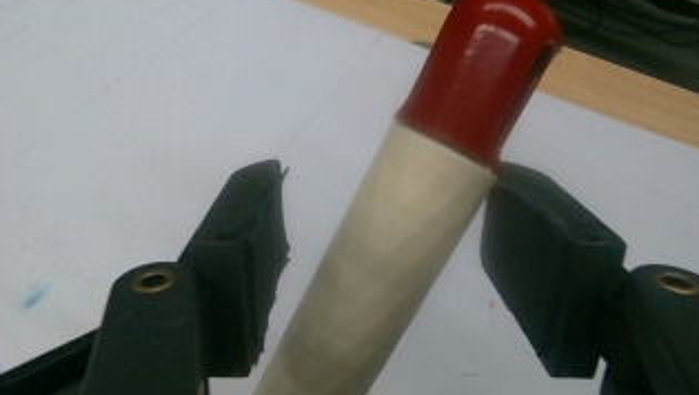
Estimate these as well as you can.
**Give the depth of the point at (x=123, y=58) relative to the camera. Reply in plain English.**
The depth is 12.3 inches.

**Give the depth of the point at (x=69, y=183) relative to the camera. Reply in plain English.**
The depth is 9.9 inches.

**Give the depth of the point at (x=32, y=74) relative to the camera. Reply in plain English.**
The depth is 11.7 inches.

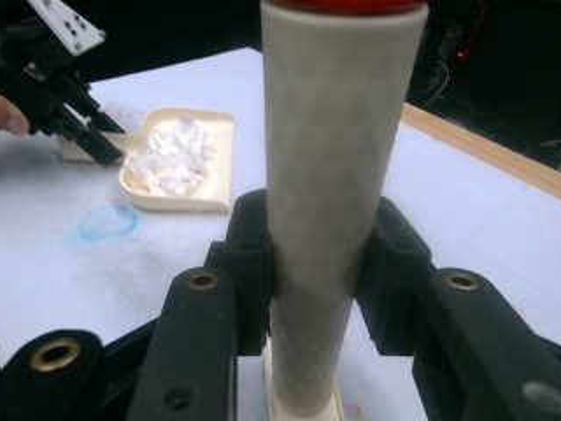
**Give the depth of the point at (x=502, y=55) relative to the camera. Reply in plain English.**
The depth is 66.1 inches.

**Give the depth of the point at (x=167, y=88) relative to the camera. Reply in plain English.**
The depth is 21.7 inches.

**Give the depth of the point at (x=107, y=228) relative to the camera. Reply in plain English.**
The depth is 13.1 inches.

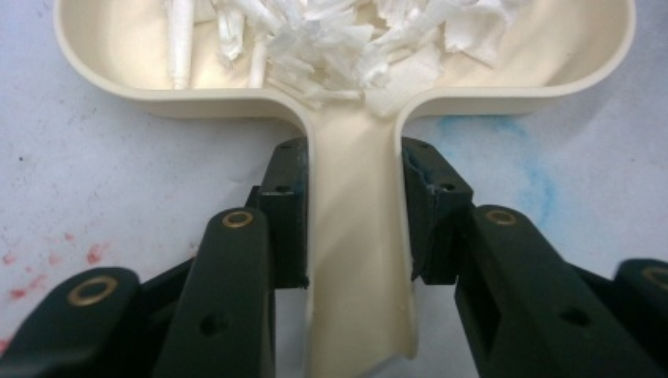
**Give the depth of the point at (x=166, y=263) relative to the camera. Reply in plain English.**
The depth is 4.3 inches.

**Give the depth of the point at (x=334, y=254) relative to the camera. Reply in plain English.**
The depth is 4.0 inches.

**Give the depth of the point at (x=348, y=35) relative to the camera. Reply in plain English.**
The depth is 3.8 inches.

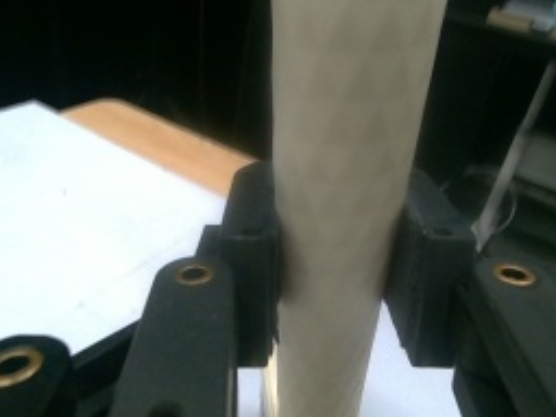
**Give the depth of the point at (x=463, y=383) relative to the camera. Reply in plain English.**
The depth is 3.0 inches.

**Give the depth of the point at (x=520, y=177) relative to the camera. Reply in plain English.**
The depth is 58.3 inches.

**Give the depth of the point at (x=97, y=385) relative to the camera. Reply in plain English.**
The depth is 2.7 inches.

